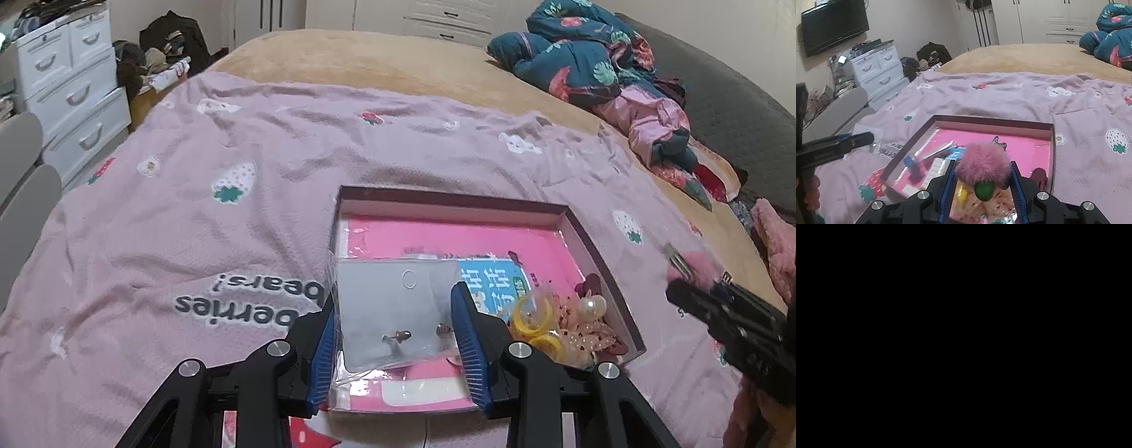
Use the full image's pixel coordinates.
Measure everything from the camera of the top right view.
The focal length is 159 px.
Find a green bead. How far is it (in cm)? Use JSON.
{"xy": [984, 190], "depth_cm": 9.4}
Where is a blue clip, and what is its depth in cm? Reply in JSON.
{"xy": [912, 163], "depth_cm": 27.1}
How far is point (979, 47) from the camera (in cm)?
314.2
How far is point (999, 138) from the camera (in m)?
0.354
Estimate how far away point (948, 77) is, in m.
0.737
